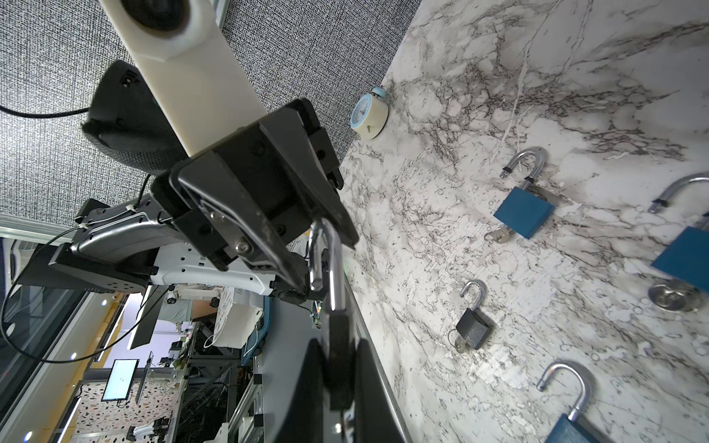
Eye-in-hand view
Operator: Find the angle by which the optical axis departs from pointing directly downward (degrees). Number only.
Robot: 58
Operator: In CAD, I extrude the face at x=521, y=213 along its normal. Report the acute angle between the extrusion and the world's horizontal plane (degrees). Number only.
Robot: 88
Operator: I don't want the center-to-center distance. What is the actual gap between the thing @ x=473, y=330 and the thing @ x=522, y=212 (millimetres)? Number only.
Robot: 47
